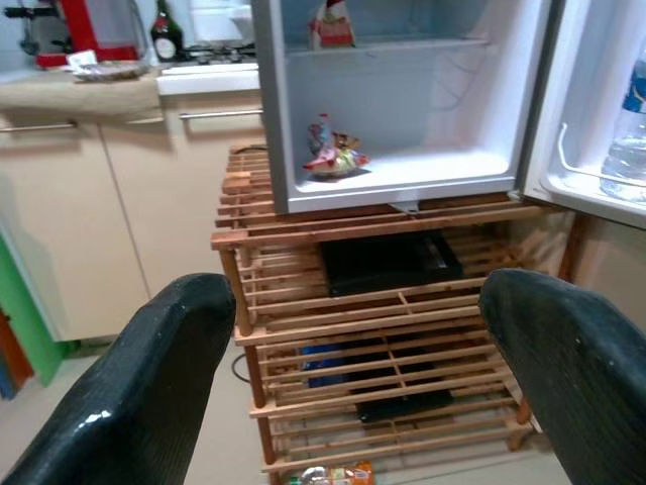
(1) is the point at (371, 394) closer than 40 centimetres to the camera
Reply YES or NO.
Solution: NO
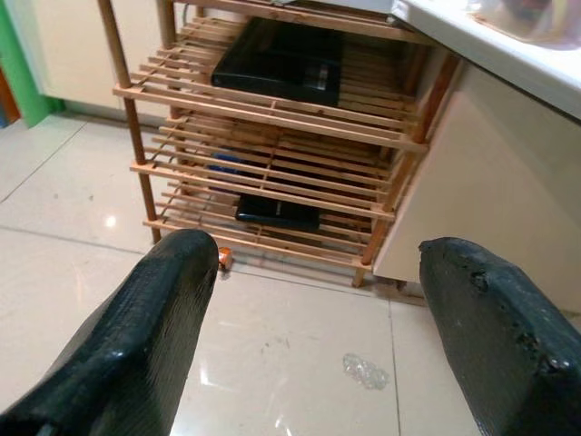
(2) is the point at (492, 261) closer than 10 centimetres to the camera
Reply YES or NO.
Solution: YES
